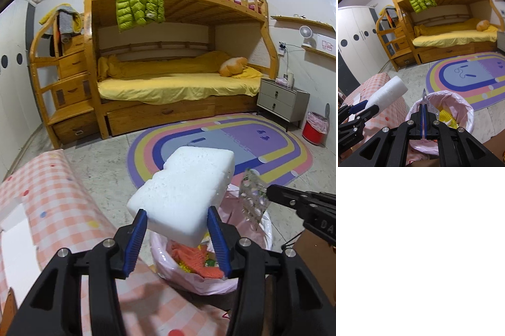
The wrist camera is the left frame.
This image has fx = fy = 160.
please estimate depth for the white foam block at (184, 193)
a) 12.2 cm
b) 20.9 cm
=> a
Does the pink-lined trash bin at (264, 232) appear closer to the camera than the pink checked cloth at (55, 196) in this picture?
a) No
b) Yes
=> a
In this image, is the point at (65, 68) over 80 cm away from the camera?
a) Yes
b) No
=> a
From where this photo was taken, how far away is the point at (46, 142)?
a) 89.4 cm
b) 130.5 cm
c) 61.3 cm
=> b
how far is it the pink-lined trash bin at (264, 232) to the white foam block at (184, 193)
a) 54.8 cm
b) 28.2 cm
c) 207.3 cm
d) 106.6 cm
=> b
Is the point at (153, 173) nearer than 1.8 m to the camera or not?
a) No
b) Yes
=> b
